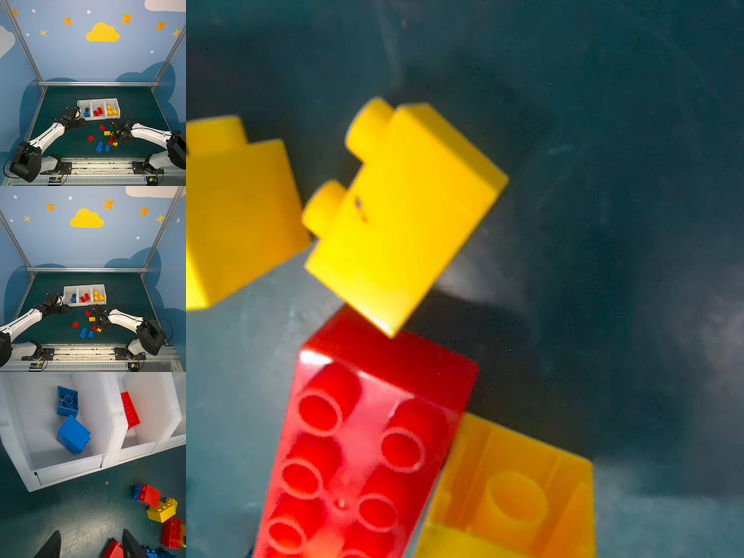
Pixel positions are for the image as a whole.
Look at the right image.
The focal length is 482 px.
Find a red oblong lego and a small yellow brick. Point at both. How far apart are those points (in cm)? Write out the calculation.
Red oblong lego: pixel (358, 459), depth ≈ 9.9 cm
Small yellow brick: pixel (403, 212), depth ≈ 8.2 cm
Difference in the image plane ≈ 4.5 cm
Depth difference = 9.9 − 8.2 = 1.7 cm
Distance = √(difference in the image plane² + depth difference²) = √(4.5² + 1.7²) = 4.8 cm
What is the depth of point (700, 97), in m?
0.08
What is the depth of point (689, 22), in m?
0.08
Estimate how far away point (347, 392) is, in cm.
9.1
